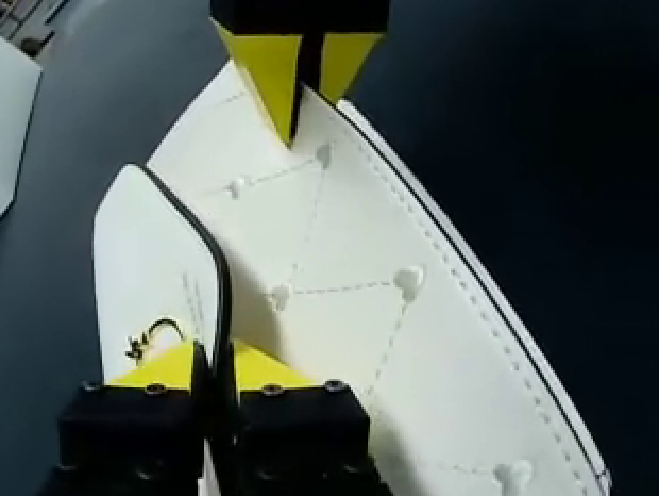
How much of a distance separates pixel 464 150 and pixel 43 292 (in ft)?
1.022

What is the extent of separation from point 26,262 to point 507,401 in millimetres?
396

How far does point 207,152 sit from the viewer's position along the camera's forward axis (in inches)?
6.73

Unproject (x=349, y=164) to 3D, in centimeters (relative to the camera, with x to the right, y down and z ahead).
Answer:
(0.6, -2.4, 12.9)

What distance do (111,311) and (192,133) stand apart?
8.4 centimetres

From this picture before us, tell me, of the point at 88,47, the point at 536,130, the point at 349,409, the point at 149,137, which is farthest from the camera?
the point at 88,47

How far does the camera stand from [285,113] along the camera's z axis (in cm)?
14.2

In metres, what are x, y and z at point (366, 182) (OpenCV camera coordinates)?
(0.011, -0.018, 0.125)

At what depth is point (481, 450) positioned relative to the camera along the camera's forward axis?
0.288 feet

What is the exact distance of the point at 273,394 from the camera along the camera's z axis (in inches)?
3.52

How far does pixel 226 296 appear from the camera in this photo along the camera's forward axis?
4.96 inches

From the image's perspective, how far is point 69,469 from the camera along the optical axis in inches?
2.54

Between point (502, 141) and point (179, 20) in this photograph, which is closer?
point (502, 141)

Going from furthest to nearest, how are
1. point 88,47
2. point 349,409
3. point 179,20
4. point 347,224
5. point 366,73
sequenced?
point 88,47 → point 179,20 → point 366,73 → point 347,224 → point 349,409

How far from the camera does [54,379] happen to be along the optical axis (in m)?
0.247

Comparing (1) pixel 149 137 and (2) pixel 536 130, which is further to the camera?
(1) pixel 149 137

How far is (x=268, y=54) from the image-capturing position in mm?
125

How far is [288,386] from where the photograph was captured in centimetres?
9.5

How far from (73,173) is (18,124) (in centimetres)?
26.2

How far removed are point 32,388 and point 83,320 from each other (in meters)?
0.073

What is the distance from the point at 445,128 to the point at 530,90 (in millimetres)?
41

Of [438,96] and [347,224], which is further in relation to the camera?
[438,96]

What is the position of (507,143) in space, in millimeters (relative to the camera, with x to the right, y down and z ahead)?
(71, -37, 163)
